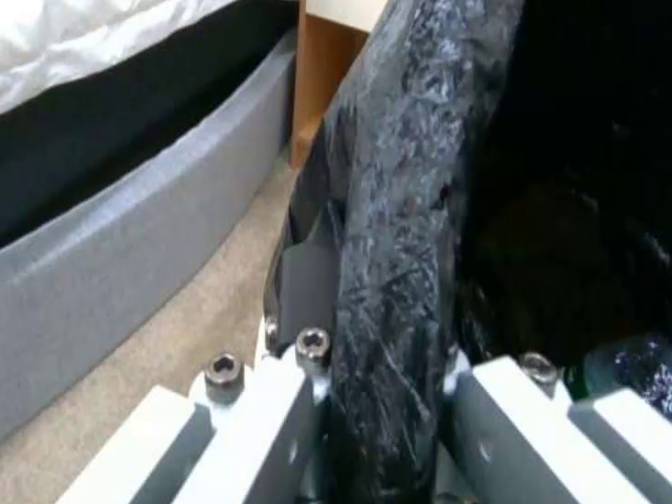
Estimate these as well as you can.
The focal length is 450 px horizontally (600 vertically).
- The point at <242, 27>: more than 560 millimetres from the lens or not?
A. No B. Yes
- B
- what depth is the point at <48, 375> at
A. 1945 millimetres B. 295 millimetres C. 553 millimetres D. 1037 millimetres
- C
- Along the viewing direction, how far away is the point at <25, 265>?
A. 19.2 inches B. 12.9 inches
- A
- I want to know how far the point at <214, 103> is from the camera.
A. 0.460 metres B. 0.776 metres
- B
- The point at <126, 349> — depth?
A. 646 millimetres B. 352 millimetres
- A
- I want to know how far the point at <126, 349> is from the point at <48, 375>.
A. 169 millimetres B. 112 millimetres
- B
